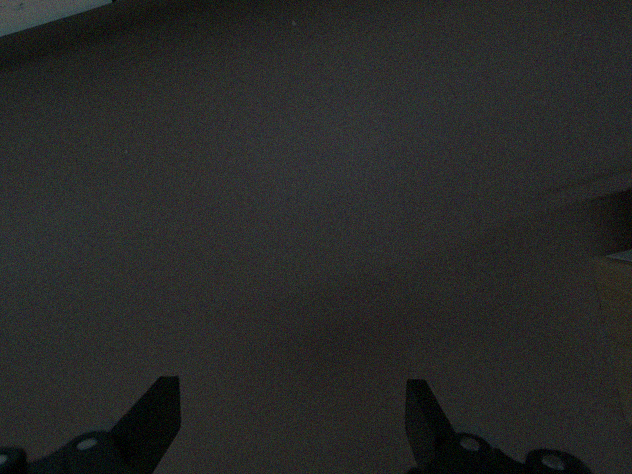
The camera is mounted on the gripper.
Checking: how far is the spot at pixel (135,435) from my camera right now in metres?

approximately 0.115 m

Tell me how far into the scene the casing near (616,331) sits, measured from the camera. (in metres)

approximately 0.531 m

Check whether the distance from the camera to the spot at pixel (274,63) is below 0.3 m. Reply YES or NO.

NO

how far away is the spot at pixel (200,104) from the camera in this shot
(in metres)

approximately 0.560 m

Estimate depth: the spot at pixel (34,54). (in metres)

approximately 0.567 m

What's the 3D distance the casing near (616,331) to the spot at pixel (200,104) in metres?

approximately 0.676 m

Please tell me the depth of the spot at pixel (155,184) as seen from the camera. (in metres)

approximately 0.576 m

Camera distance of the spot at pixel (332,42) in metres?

approximately 0.539 m

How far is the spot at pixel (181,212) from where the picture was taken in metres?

approximately 0.579 m

